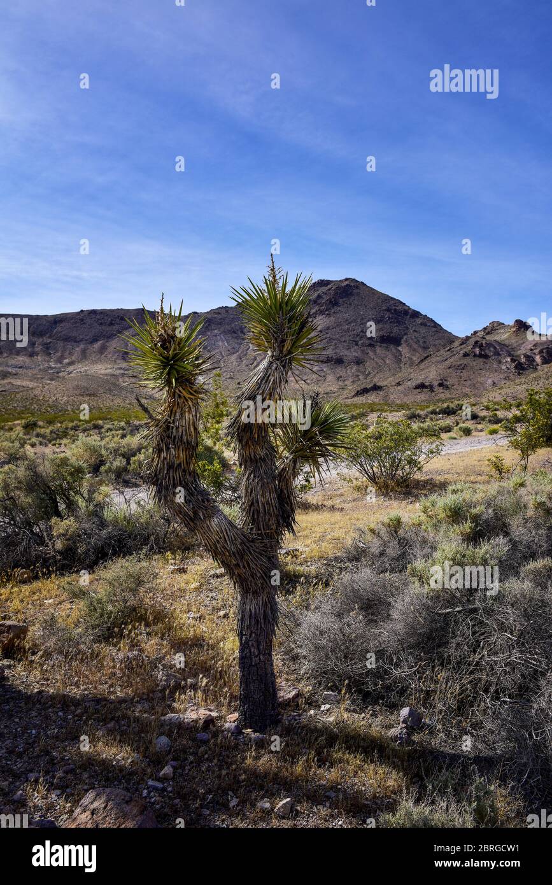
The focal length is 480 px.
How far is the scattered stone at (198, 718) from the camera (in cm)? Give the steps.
Endpoints: (183, 715), (216, 721)
True size ≈ 34.6 cm
Size in pixels = sqrt((216 - 183)^2 + (721 - 715)^2) = 34 px
Distance = focal length * true size / size in pixels = 480 * 34.6 / 34 = 488.5 cm
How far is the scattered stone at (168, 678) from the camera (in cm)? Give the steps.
Endpoints: (157, 680), (183, 680)
True size ≈ 30.5 cm
Size in pixels = 183 - 157 = 26 px
Distance = focal length * true size / size in pixels = 480 * 30.5 / 26 = 563.1 cm
